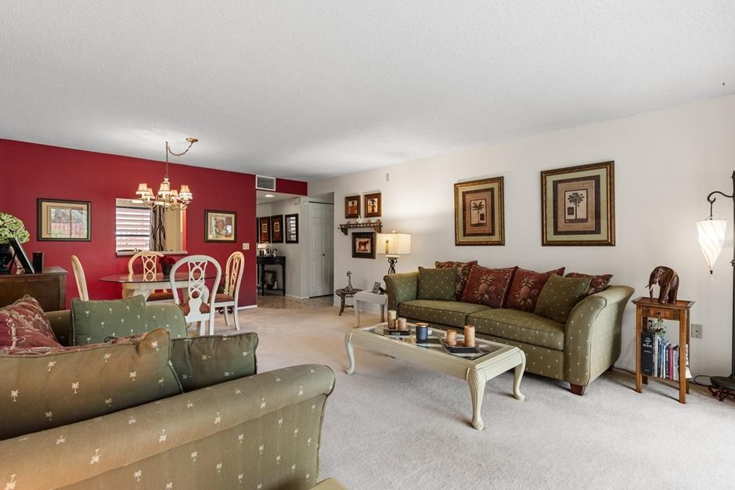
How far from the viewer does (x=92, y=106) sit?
10.9ft

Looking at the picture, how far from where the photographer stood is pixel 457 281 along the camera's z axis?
14.6ft

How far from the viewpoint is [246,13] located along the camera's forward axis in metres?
1.98

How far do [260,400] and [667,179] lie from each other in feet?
12.7

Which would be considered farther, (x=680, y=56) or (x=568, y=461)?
(x=680, y=56)

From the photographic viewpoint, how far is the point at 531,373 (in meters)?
3.33

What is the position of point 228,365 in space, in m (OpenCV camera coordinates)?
(-0.47, 0.41, 1.30)

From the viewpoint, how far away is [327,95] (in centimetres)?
312

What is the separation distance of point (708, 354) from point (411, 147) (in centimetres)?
350

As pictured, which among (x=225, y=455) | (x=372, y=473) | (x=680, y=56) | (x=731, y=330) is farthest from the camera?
(x=731, y=330)

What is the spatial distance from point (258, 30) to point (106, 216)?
4259 millimetres

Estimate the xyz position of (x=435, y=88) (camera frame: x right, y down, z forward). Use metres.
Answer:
(0.53, -1.21, 2.96)

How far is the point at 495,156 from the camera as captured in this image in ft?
15.2

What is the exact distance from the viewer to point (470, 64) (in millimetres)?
2557

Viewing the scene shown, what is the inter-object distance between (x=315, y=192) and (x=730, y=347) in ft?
19.8

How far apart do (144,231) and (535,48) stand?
5353mm

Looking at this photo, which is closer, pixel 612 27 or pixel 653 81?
pixel 612 27

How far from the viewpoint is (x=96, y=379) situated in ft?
3.34

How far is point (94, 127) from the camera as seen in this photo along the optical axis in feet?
12.9

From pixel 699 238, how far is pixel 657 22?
70.0 inches

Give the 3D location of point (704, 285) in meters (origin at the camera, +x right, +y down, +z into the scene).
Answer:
(2.81, 0.34, 3.23)

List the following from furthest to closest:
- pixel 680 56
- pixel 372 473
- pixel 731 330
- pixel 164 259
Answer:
pixel 164 259, pixel 731 330, pixel 680 56, pixel 372 473
